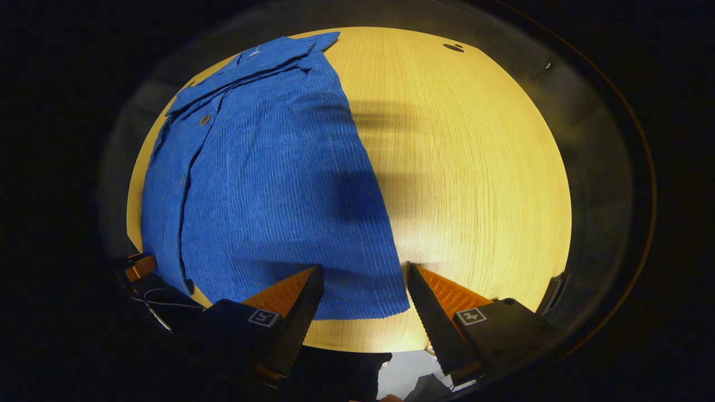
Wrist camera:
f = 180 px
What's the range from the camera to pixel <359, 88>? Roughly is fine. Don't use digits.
Seventeen centimetres

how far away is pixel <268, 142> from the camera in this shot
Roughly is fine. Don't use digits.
Fifteen centimetres

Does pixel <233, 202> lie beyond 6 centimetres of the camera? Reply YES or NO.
YES

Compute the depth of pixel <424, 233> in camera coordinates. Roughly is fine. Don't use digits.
Fourteen centimetres

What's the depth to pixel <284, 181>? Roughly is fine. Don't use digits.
Fifteen centimetres

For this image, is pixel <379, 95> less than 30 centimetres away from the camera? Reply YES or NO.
YES

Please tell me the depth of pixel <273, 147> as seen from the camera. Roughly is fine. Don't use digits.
Fifteen centimetres

